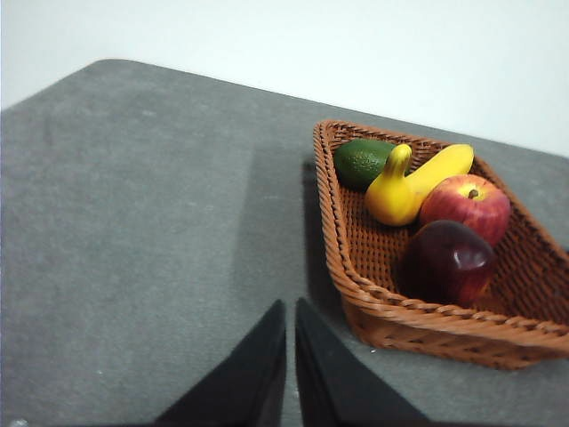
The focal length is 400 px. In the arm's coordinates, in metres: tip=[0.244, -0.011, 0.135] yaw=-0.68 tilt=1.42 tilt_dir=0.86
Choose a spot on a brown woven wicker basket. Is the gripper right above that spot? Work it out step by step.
Brown woven wicker basket: at (356, 277)
Going straight down, the gripper lands: below the image
Offset right in the image ≈ 0.047 m
Offset up in the image ≈ 0.091 m
Image right, in the arm's axes = (cos(yaw), sin(yaw)) = (cos(-0.68), sin(-0.68)) = (0.778, -0.629)
Image up, in the arm's axes = (-sin(yaw), cos(yaw)) = (0.629, 0.778)
Move = offset right · image right + offset up · image up = 0.047 · (0.778, -0.629) + 0.091 · (0.629, 0.778) = (0.094, 0.041) m
Goal = tip + move = (0.244, -0.011) + (0.094, 0.041) = (0.338, 0.030) m
Distance to move = √(0.094² + 0.041²) = 0.103 m
Lined up (within 0.02 m)? 0.103 ≥ 0.02, so no
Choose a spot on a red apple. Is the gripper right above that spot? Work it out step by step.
Red apple: at (466, 205)
Going straight down, the gripper lands: below the image
Offset right in the image ≈ 0.151 m
Offset up in the image ≈ 0.197 m
Image right, in the arm's axes = (cos(yaw), sin(yaw)) = (cos(-0.68), sin(-0.68)) = (0.778, -0.629)
Image up, in the arm's axes = (-sin(yaw), cos(yaw)) = (0.629, 0.778)
Move = offset right · image right + offset up · image up = 0.151 · (0.778, -0.629) + 0.197 · (0.629, 0.778) = (0.241, 0.058) m
Goal = tip + move = (0.244, -0.011) + (0.241, 0.058) = (0.485, 0.047) m
Distance to move = √(0.241² + 0.058²) = 0.248 m
Lined up (within 0.02 m)? 0.248 ≥ 0.02, so no
